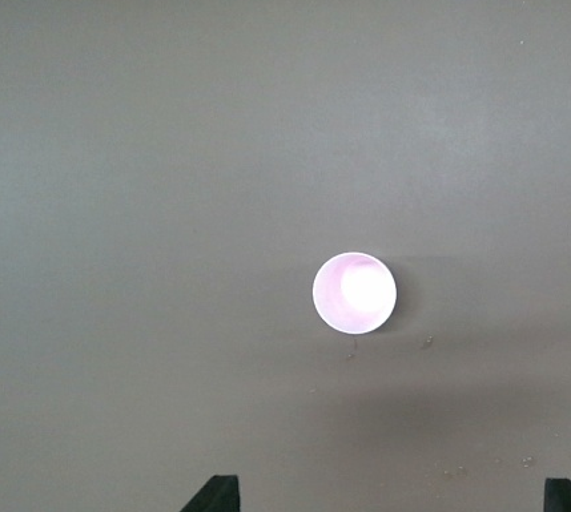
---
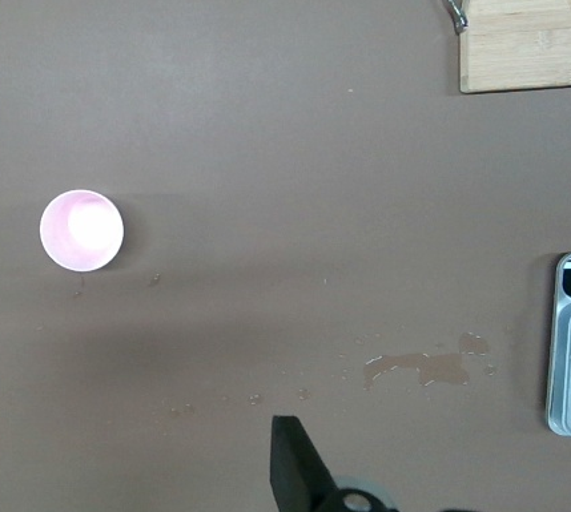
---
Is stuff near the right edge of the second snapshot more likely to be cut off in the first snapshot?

yes

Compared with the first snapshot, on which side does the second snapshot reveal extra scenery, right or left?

right

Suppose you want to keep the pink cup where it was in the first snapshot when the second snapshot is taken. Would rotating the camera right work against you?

yes

